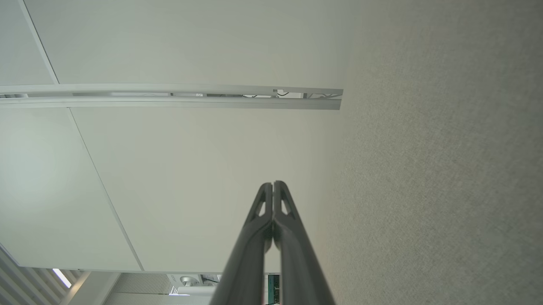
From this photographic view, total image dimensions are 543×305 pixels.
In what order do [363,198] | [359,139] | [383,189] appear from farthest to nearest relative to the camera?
[359,139] → [363,198] → [383,189]

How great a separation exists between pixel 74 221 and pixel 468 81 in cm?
130.8

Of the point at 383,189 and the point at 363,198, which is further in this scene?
the point at 363,198

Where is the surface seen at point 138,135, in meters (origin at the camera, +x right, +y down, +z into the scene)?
(-0.509, -0.064, 0.806)

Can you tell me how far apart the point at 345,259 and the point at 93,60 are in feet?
3.098

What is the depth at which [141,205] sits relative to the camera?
91.8 centimetres

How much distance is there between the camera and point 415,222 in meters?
0.193

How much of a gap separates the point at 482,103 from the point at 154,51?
82.5 cm

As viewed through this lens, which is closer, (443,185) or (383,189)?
(443,185)

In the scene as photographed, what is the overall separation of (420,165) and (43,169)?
1.191m

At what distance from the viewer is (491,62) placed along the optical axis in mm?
138

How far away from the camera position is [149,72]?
2.397 ft

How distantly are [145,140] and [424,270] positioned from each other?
90.5 centimetres

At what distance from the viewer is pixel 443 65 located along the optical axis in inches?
7.03

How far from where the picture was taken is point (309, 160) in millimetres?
842

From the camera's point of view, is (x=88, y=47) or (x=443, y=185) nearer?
(x=443, y=185)

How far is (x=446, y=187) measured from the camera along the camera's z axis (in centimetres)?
16.4

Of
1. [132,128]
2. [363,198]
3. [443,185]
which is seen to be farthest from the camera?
[132,128]

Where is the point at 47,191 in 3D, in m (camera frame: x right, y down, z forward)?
(-0.925, 0.159, 0.822)

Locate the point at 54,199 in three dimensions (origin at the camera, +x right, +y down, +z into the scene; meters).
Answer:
(-0.911, 0.195, 0.839)

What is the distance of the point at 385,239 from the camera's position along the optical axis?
9.13 inches

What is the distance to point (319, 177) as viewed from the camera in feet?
2.749

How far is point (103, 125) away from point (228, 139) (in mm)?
458
